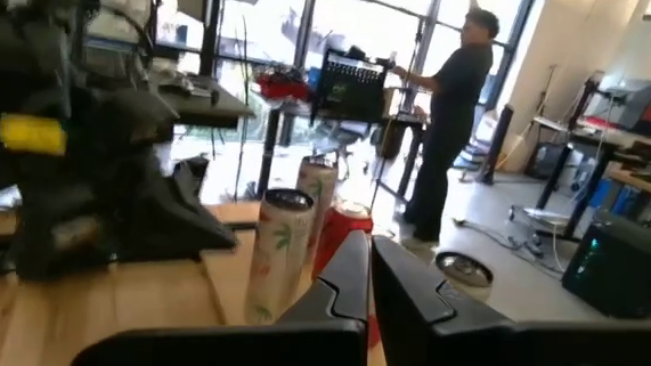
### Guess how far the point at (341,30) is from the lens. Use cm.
about 385.2 cm

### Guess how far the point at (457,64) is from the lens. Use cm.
about 219.0 cm

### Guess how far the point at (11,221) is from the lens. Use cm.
about 58.4 cm

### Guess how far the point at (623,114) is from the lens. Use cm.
about 287.0 cm

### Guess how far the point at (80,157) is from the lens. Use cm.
about 27.8 cm

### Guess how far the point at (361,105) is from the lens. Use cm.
about 241.0 cm

